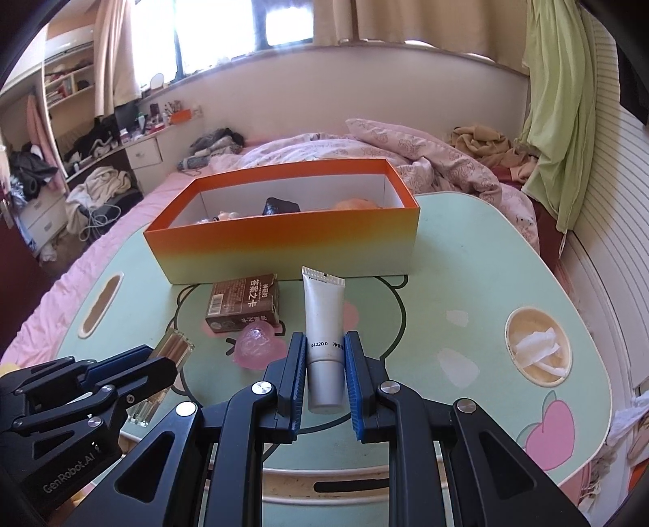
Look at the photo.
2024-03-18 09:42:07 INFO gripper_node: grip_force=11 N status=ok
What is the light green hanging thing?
a curtain
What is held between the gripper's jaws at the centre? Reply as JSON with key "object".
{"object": "white tube"}
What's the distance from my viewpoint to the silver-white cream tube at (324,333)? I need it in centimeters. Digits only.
11.7
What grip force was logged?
11 N
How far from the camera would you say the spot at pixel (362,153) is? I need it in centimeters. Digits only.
46.6
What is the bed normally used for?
sleeping
